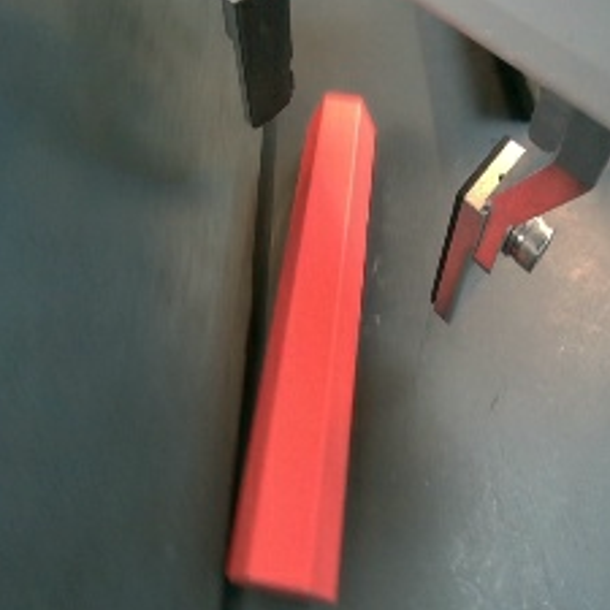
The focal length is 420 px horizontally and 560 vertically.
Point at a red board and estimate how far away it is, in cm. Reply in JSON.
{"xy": [288, 519], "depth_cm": 12.0}
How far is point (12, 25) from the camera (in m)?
0.133
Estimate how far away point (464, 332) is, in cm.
17.9
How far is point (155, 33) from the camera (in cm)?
17.8
